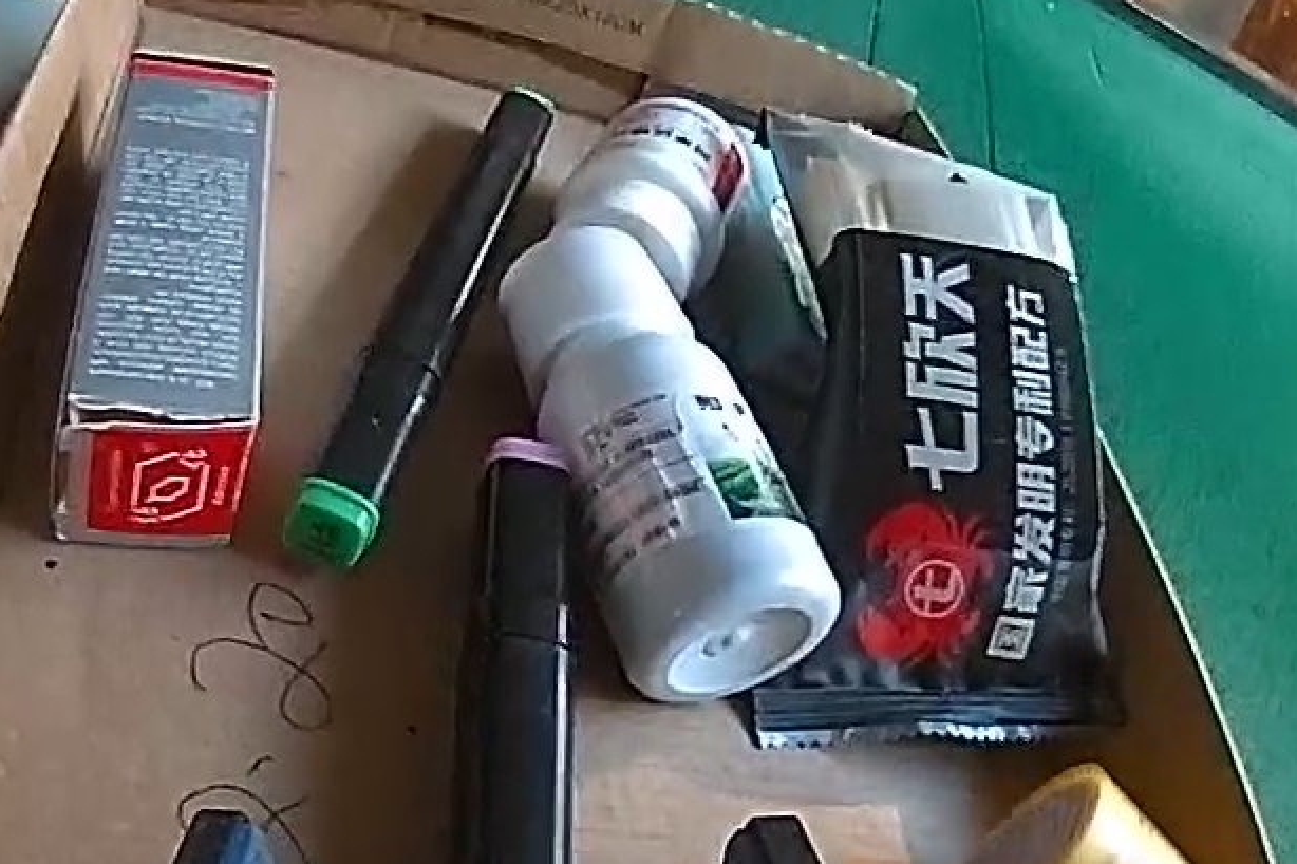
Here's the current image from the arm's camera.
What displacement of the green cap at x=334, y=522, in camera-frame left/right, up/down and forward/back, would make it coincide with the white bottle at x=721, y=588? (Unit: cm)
right 5.4, then down 0.9, then back 0.6
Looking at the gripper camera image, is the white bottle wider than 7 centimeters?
Nope.
